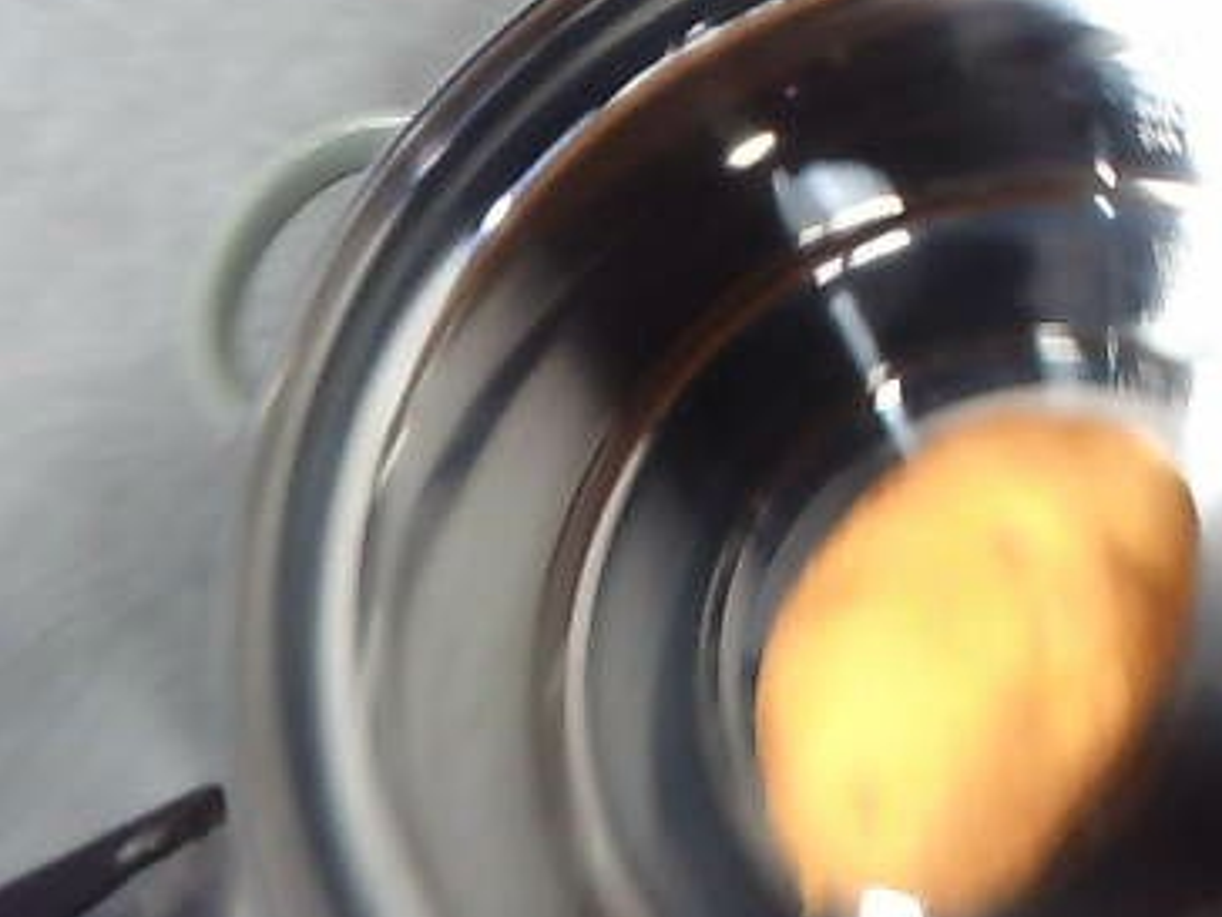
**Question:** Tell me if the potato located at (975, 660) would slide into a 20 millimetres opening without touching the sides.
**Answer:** no

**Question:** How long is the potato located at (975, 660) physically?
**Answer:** 97 millimetres

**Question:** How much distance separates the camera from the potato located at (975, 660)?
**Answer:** 234 millimetres

